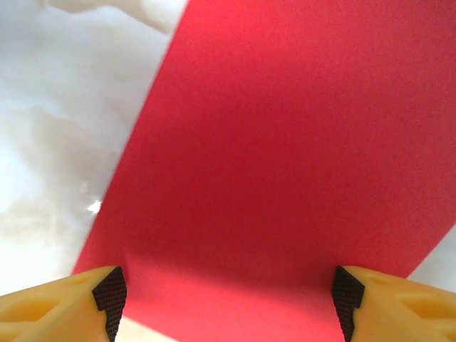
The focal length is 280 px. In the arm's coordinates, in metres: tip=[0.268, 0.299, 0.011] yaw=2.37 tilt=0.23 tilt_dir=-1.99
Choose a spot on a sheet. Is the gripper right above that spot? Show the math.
Sheet: pixel (285, 157)
Where the gripper would land: (230, 276)
Gap right in the image ≈ 0.017 m
Gap up in the image ≈ 0.041 m
Image right, in the arm's axes = (cos(yaw), sin(yaw)) = (cos(2.37), sin(2.37)) = (-0.717, 0.697)
Image up, in the arm's axes = (-sin(yaw), cos(yaw)) = (-0.697, -0.717)
Move = gap right × image right + gap up × image up = 0.017 × (-0.717, 0.697) + 0.041 × (-0.697, -0.717) = (-0.041, -0.018) m
Target = tip + move = (0.268, 0.299) + (-0.041, -0.018) = (0.227, 0.281) m
Length of the move = √((-0.041)² + (-0.018)²) = 0.045 m
Lined up (within 0.02 m)? 0.045 ≥ 0.02, so no
